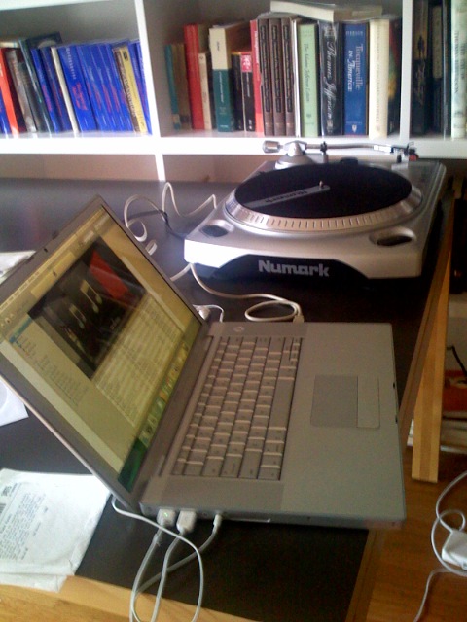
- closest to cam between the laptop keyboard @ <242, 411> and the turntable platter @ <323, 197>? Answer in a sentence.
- Depth-wise, of the laptop keyboard @ <242, 411> and the turntable platter @ <323, 197>, the nearer is the laptop keyboard.
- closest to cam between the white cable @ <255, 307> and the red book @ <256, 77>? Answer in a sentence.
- Depth-wise, of the white cable @ <255, 307> and the red book @ <256, 77>, the nearer is the white cable.
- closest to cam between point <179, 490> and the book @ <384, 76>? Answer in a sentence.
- Depth-wise, of point <179, 490> and the book @ <384, 76>, the nearer is point <179, 490>.
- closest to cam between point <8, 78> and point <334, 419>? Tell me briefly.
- Depth-wise, of point <8, 78> and point <334, 419>, the nearer is point <334, 419>.
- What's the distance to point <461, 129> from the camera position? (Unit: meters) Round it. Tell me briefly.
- Point <461, 129> appears at a camera distance of 1.8 metres.
